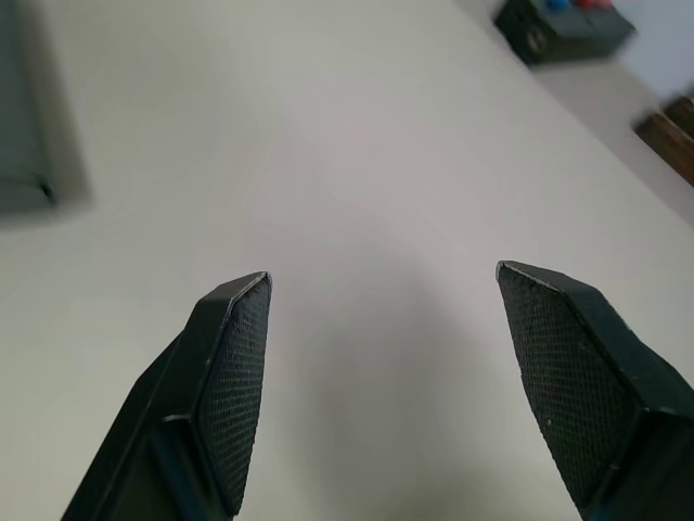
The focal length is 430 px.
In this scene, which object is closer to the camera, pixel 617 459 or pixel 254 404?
pixel 617 459

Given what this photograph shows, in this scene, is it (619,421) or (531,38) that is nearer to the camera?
(619,421)

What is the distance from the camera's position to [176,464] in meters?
0.06

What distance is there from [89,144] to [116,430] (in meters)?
0.20

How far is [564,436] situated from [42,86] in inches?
10.98

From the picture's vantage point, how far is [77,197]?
19.9 cm

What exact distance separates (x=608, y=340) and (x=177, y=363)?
0.07 metres

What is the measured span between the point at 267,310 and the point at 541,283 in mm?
59

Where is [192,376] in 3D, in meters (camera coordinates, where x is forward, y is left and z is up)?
(0.062, 0.022, -0.017)

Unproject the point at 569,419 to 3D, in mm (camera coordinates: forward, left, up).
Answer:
(71, -39, -27)

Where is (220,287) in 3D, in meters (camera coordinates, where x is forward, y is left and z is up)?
(0.089, 0.025, -0.006)

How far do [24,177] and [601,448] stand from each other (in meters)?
0.21

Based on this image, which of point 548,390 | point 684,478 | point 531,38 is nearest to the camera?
point 684,478

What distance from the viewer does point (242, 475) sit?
0.07 metres

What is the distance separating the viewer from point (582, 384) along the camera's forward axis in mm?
67

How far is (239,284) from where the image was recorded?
89 mm

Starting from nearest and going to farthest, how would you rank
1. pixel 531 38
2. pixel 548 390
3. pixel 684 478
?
pixel 684 478, pixel 548 390, pixel 531 38

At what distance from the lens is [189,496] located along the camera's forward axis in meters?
0.06

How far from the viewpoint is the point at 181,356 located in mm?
66

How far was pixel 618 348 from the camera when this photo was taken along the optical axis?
0.205 feet

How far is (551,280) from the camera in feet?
0.26

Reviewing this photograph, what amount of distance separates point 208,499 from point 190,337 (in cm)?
2.5
